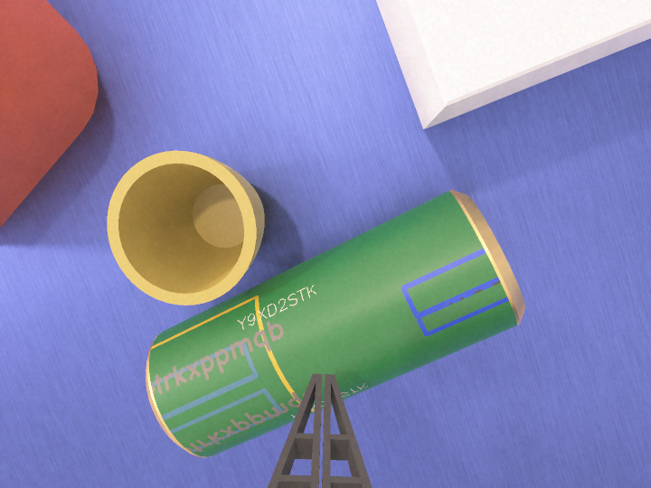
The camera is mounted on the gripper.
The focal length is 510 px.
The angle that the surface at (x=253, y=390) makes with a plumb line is 84 deg.
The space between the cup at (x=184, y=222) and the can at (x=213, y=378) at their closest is 0.7 centimeters.
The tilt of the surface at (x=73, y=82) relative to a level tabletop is 90 deg.
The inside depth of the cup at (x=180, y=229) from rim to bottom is 4.6 centimeters.
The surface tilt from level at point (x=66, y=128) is 90 deg.
